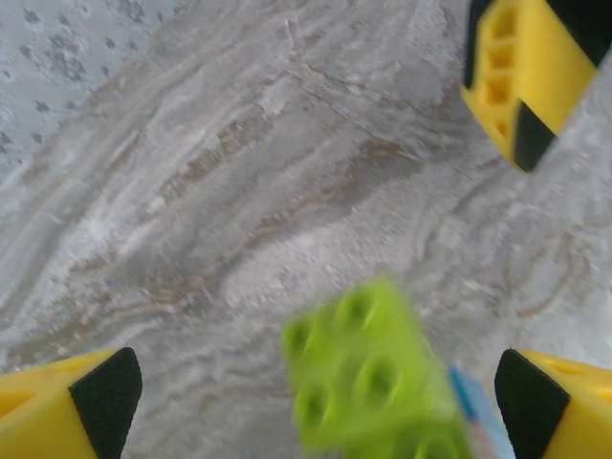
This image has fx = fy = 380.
What's the camera depth reading for the yellow-green bricks near (x=368, y=378)?
(A) 13 cm
(B) 29 cm
(C) 9 cm
(D) 19 cm
-> C
Distance of the spot at (x=127, y=56) from the lens?
(A) 31 cm
(B) 48 cm
(C) 72 cm
(D) 21 cm
-> B
Pick the nearer of the spot at (x=332, y=190) and the spot at (x=540, y=368).
(A) the spot at (x=332, y=190)
(B) the spot at (x=540, y=368)
-> B
Is the spot at (x=105, y=133) more than 60 cm from where the picture was taken?
(A) No
(B) Yes
-> A
Which is the far one, the spot at (x=367, y=345) or the spot at (x=32, y=365)?
(A) the spot at (x=32, y=365)
(B) the spot at (x=367, y=345)
-> A
Determine the distance from the spot at (x=540, y=368) to the yellow-green bricks near (x=368, y=378). No need to be exact.
-> 4 cm
